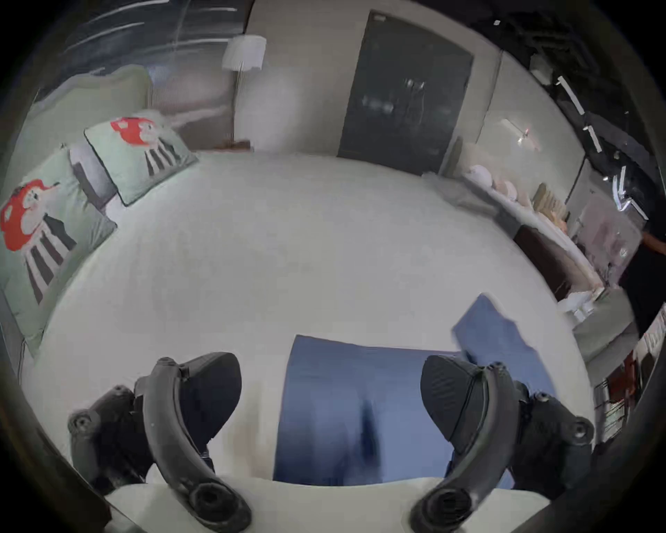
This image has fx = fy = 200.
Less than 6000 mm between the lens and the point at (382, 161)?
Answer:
Yes
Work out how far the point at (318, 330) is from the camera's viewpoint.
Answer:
Approx. 236 mm
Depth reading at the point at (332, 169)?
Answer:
Approx. 692 mm
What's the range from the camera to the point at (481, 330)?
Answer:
Approx. 272 mm
